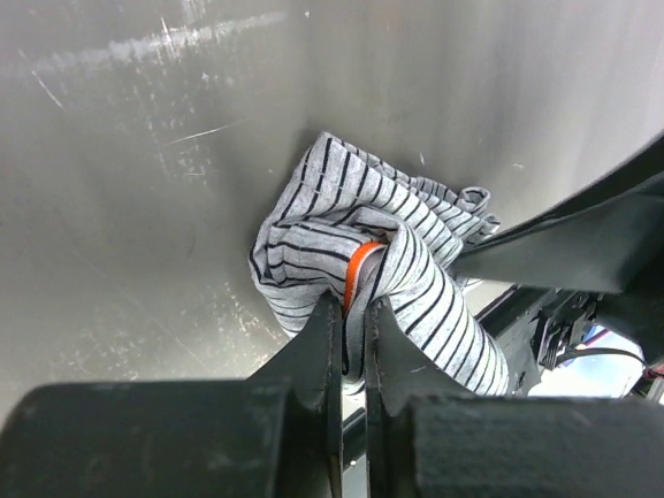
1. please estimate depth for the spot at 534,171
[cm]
approx. 23.7 centimeters
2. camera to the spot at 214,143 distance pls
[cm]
approx. 11.8 centimeters
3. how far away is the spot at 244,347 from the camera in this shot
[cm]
approx. 15.7 centimeters
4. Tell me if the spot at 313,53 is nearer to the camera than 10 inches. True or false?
true
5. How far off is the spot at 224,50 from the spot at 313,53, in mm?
approx. 27 millimeters
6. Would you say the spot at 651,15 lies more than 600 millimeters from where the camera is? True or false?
false
